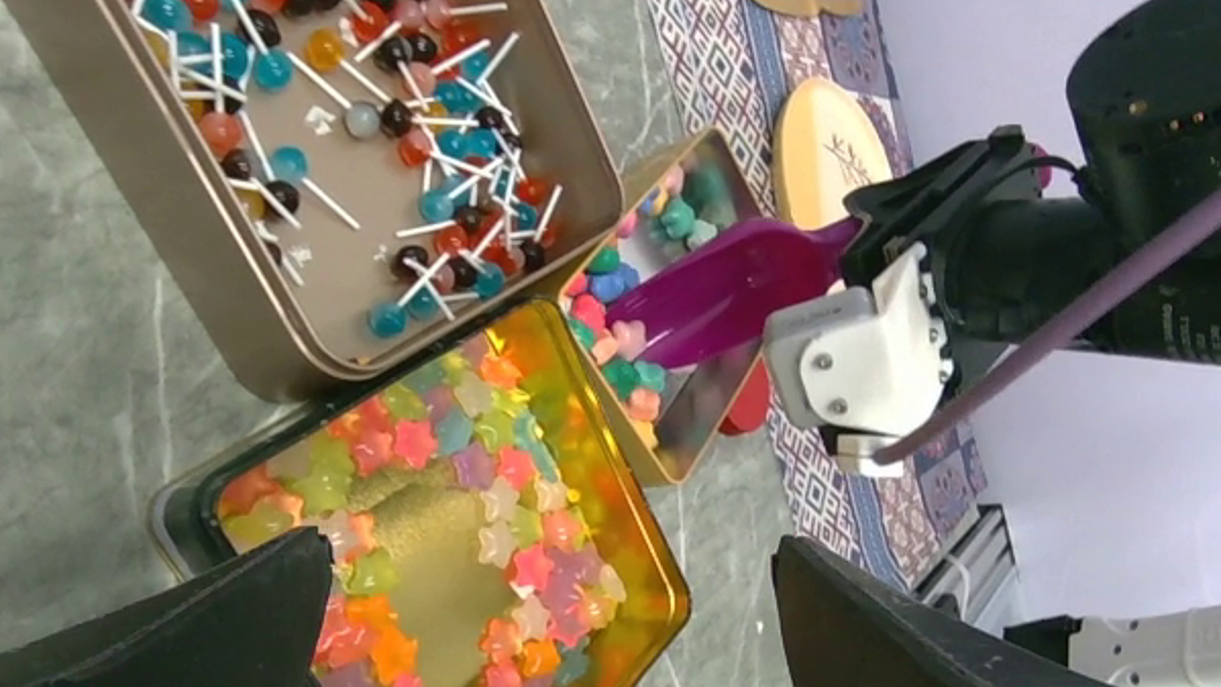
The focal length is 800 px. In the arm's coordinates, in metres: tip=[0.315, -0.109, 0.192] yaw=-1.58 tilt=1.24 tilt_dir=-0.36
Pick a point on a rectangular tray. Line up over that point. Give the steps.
Rectangular tray: pixel (288, 339)
Going straight down, the gripper lands at: (205, 582)
Gap right in the picture ≈ 0.000 m
Gap up in the picture ≈ 0.076 m
Picture right, in the arm's axes = (cos(yaw), sin(yaw)) = (cos(-1.58), sin(-1.58)) = (-0.009, -1.000)
Picture up, in the arm's axes = (-sin(yaw), cos(yaw)) = (1.000, -0.009)
Move = gap right × picture right + gap up × picture up = 0.000 × (-0.009, -1.000) + 0.076 × (1.000, -0.009) = (0.076, -0.001) m
Goal = tip + move = (0.315, -0.109) + (0.076, -0.001) = (0.391, -0.110) m
Distance to move = √(0.076² + (-0.001)²) = 0.076 m
Lined up already (within 0.02 m)? 0.076 ≥ 0.02, so no
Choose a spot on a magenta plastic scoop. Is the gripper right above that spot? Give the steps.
Magenta plastic scoop: pixel (704, 306)
Going straight down, the gripper lands at: (205, 582)
Gap right in the picture ≈ 0.220 m
Gap up in the picture ≈ 0.152 m
Picture right, in the arm's axes = (cos(yaw), sin(yaw)) = (cos(-1.58), sin(-1.58)) = (-0.009, -1.000)
Picture up, in the arm's axes = (-sin(yaw), cos(yaw)) = (1.000, -0.009)
Move = gap right × picture right + gap up × picture up = 0.220 × (-0.009, -1.000) + 0.152 × (1.000, -0.009) = (0.150, -0.221) m
Goal = tip + move = (0.315, -0.109) + (0.150, -0.221) = (0.465, -0.330) m
Distance to move = √(0.150² + (-0.221)²) = 0.267 m
Lined up (within 0.02 m)? 0.267 ≥ 0.02, so no
